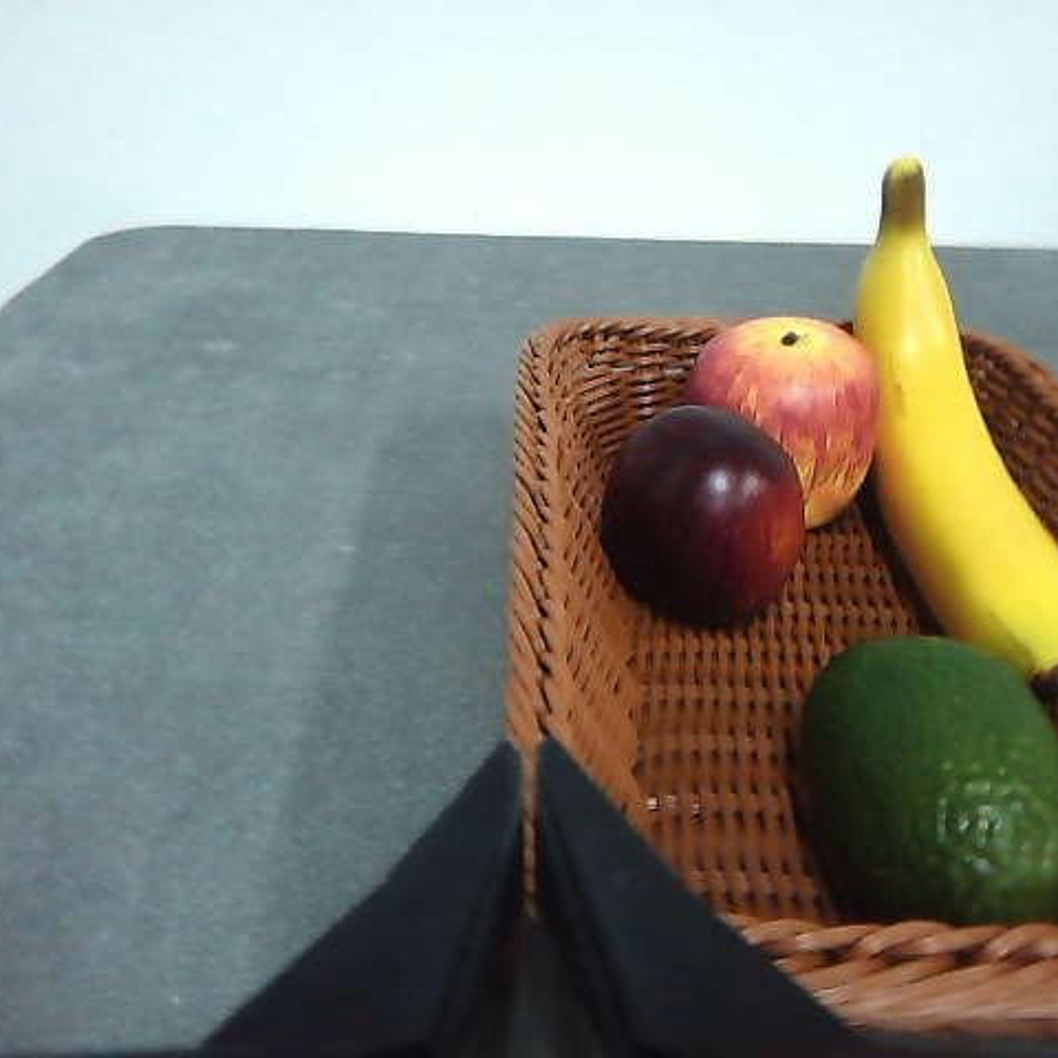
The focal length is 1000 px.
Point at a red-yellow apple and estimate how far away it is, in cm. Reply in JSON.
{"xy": [792, 397], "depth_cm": 33.1}
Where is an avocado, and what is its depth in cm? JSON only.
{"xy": [946, 785], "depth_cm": 21.0}
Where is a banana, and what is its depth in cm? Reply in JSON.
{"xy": [955, 463], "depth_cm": 33.2}
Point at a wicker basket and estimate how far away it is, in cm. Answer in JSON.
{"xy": [560, 594], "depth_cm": 25.1}
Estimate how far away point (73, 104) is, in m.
0.647
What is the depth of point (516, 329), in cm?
55.9
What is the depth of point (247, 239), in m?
0.687
